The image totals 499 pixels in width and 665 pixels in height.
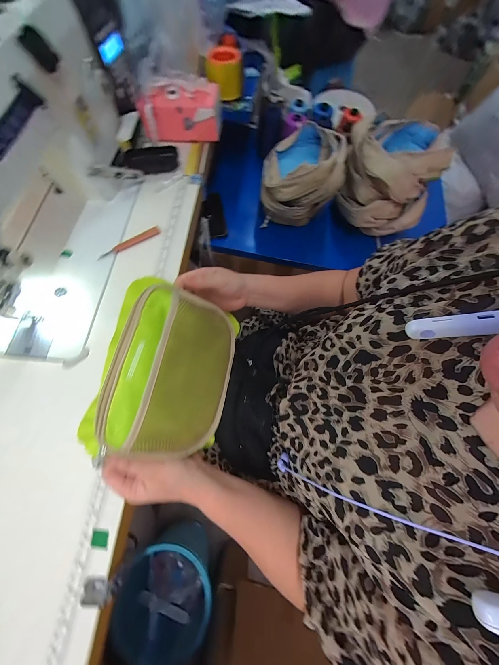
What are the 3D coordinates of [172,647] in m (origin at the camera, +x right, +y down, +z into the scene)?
(-0.219, 0.897, 0.639)

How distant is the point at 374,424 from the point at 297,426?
0.085m

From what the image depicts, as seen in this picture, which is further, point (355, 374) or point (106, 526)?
point (106, 526)

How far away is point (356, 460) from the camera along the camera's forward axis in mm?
195

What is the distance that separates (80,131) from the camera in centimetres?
36.6

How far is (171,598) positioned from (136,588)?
120mm

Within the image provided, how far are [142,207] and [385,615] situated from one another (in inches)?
25.80

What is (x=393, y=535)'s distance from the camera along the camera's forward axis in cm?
16.4

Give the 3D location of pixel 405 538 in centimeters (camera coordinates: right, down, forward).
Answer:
(11.1, 14.6, 15.9)

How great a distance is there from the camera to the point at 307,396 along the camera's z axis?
0.267 m

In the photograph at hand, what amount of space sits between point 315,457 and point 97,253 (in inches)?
19.41

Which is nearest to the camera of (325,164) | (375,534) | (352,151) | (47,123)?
(375,534)

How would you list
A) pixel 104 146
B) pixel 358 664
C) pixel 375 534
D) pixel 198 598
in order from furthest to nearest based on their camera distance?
pixel 198 598
pixel 104 146
pixel 358 664
pixel 375 534

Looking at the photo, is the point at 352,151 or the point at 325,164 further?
the point at 352,151

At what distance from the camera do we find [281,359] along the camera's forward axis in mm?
348

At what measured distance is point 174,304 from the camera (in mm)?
267

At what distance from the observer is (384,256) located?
0.316m

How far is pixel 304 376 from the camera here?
0.281 meters

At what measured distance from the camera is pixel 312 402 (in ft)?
0.851

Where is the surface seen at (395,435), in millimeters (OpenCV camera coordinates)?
(125, 89, 193)

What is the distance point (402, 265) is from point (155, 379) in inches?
12.24

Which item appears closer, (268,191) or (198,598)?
(268,191)

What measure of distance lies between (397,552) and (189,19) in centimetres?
85.0
